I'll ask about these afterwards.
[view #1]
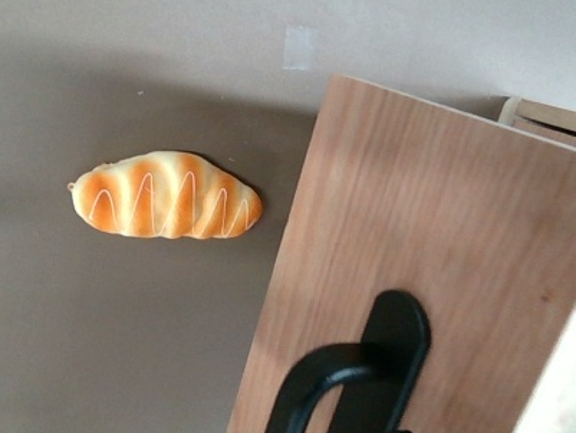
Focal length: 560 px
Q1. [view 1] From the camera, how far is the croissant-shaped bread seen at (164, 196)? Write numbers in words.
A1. Fifteen inches.

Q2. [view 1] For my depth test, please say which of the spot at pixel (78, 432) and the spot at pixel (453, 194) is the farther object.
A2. The spot at pixel (78, 432).

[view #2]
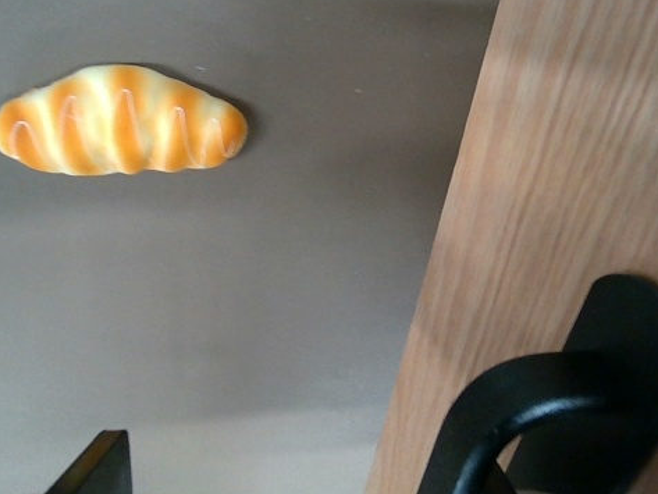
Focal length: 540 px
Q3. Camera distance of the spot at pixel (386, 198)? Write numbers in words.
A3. Fifteen inches.

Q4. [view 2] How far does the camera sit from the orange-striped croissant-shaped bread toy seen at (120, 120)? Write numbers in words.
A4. Eleven inches.

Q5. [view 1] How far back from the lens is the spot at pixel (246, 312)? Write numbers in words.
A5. Nineteen inches.

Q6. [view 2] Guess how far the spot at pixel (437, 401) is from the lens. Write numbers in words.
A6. Eight inches.

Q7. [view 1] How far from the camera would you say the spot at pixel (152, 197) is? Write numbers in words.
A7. Fifteen inches.

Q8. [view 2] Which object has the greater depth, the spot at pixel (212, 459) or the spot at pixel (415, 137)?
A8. The spot at pixel (212, 459).

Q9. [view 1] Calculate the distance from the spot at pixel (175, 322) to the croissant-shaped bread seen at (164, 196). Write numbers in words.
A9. Five inches.

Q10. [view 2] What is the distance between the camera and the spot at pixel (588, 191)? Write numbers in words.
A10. Five inches.

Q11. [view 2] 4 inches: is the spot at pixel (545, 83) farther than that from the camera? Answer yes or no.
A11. Yes.

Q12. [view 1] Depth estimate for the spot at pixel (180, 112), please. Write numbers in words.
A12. Sixteen inches.

